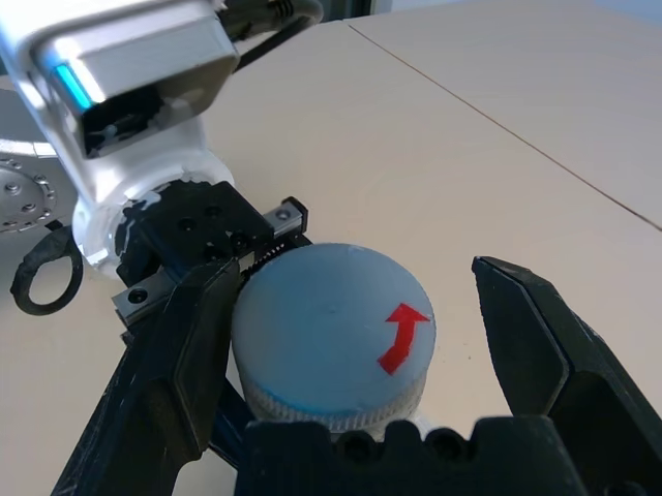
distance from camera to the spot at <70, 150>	105 millimeters
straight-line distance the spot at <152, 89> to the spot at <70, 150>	42 millimeters
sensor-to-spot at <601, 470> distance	69 millimeters
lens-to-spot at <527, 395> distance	88 millimeters
